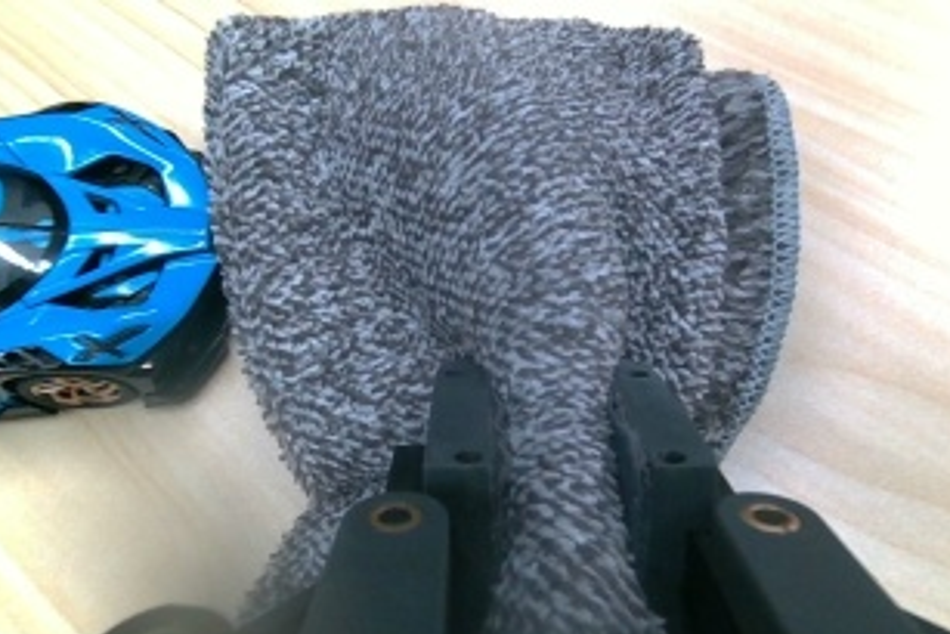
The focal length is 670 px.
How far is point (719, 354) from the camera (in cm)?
11.5
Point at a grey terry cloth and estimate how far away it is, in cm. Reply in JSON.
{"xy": [502, 184], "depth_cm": 10.1}
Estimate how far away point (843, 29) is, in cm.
17.6
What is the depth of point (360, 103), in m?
0.11
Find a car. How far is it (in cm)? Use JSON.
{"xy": [26, 289], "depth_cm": 13.2}
